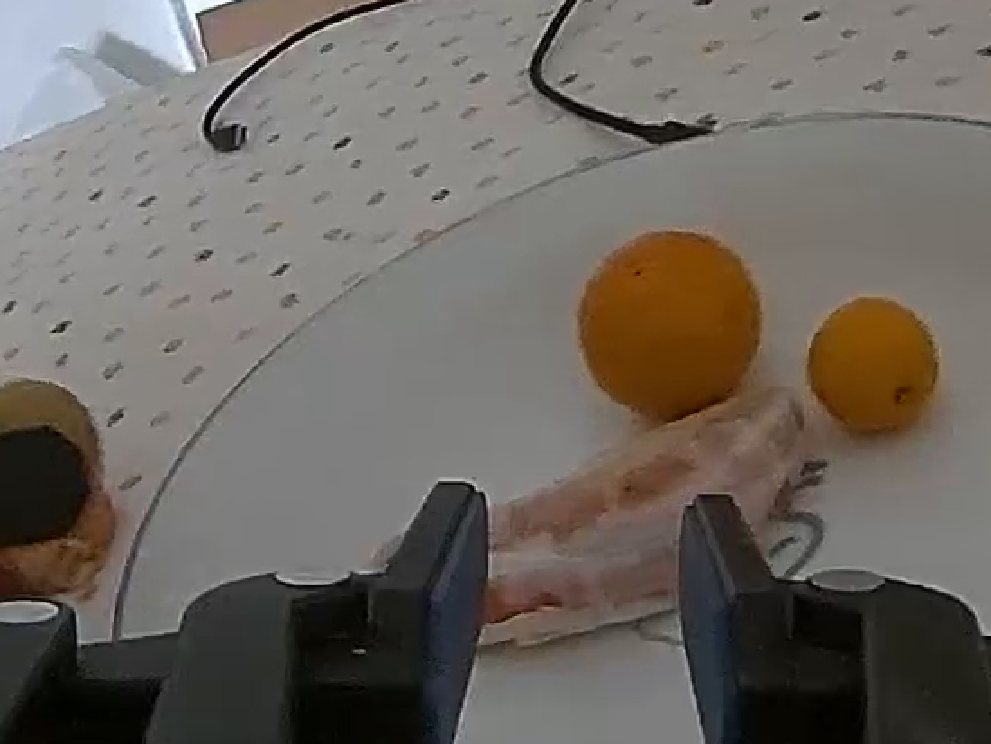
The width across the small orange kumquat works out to 2.7 cm.
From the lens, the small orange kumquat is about 25.4 cm away.
